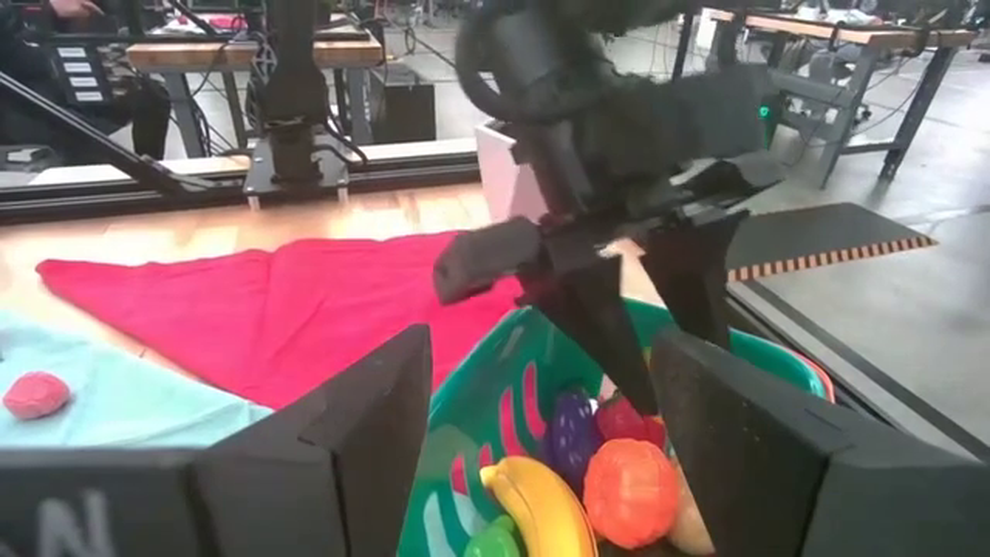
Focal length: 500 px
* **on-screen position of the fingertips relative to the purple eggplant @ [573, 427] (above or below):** above
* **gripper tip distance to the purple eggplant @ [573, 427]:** 20.7 cm
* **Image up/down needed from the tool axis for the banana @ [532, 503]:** down
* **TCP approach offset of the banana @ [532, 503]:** 10.4 cm
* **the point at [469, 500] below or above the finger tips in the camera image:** below
